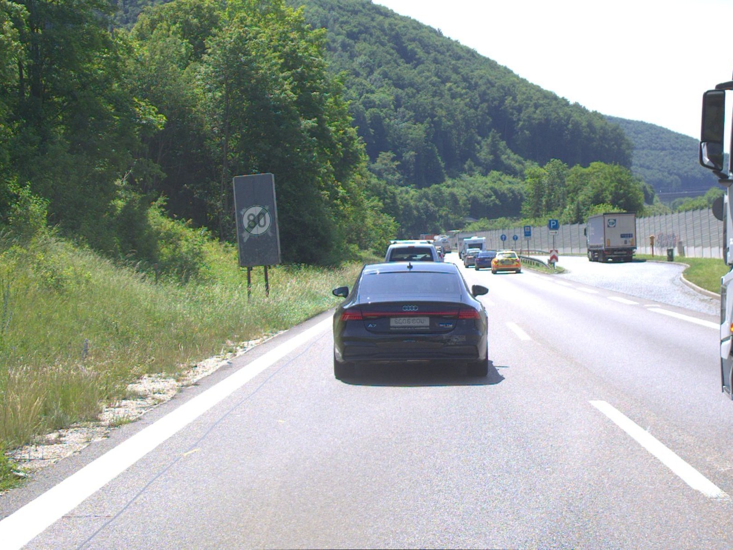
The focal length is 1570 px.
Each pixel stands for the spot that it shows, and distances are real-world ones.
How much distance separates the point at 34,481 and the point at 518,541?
376 centimetres

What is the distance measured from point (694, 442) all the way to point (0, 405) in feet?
20.4

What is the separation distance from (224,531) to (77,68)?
3772 cm

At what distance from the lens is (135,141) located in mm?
45793

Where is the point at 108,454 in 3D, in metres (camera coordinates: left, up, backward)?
(1.99, -1.37, -12.12)

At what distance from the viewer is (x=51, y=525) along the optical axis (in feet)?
30.6

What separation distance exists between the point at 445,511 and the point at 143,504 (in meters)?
1.88

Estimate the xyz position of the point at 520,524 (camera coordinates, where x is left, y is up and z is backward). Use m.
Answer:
(-0.88, -1.41, -8.94)

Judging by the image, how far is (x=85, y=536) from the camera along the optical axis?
8.60 meters

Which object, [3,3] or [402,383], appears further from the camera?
[3,3]

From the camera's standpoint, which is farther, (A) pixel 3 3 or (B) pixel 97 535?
(A) pixel 3 3

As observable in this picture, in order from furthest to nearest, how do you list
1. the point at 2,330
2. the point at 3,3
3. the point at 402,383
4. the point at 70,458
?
1. the point at 3,3
2. the point at 2,330
3. the point at 402,383
4. the point at 70,458

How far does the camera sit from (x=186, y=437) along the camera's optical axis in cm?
1319

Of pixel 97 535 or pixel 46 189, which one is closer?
pixel 97 535

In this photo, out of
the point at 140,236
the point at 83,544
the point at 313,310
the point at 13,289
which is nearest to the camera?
the point at 83,544

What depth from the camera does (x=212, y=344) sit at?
2738 cm

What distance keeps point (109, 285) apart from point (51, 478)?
75.0 feet

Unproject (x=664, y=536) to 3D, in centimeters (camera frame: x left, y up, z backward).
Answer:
(-163, -142, -858)

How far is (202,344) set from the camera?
26875 millimetres

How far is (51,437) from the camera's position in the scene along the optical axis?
14.1 metres

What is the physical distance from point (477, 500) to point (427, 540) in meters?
1.44

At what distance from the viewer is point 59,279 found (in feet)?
100

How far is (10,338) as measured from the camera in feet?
72.6
